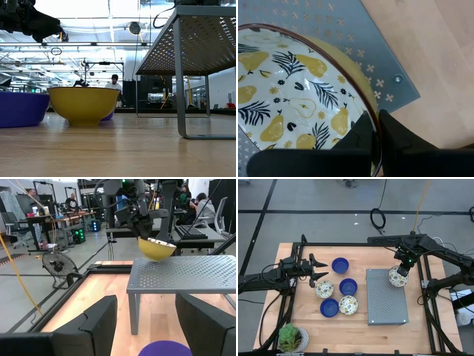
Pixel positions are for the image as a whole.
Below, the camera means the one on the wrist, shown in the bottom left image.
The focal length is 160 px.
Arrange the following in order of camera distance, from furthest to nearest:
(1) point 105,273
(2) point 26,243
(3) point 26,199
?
1. (2) point 26,243
2. (3) point 26,199
3. (1) point 105,273

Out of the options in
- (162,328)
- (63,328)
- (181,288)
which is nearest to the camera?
(63,328)

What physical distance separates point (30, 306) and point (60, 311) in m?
1.96

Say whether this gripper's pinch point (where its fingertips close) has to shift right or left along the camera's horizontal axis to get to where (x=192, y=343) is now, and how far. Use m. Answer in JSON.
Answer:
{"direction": "right", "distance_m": 0.021}

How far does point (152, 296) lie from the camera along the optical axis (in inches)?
21.96

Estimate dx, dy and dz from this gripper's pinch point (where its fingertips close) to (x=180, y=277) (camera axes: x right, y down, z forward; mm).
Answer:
(134, 5, 272)

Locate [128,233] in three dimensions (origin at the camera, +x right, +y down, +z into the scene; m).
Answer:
(0.077, -0.241, 1.141)

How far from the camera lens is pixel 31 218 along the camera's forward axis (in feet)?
13.77

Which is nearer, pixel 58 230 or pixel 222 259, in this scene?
pixel 222 259

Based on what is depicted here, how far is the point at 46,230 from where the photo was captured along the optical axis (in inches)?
177.96

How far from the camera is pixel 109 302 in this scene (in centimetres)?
8.8

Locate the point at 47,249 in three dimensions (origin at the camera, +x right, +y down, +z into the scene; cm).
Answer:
(-193.9, -51.3, 457.9)

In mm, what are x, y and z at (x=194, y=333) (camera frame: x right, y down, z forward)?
(39, 34, 78)

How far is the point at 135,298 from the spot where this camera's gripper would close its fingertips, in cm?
26.4

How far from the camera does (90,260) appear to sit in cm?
349.1

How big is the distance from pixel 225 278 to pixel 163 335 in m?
0.20

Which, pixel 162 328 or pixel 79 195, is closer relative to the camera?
pixel 162 328

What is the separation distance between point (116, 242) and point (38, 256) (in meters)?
3.60

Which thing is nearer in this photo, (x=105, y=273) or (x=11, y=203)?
(x=105, y=273)

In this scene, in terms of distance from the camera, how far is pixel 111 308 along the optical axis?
3.47 inches

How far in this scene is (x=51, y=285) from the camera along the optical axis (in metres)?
2.71

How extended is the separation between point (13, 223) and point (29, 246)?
0.78 m

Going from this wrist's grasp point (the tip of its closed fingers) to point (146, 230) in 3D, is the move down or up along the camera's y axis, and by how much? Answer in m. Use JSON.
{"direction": "up", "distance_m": 0.131}

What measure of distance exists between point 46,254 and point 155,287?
100.99 inches

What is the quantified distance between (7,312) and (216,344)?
8.405 feet

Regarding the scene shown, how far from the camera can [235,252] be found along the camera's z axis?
2.98 m

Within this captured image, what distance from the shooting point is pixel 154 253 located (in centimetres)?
44.5
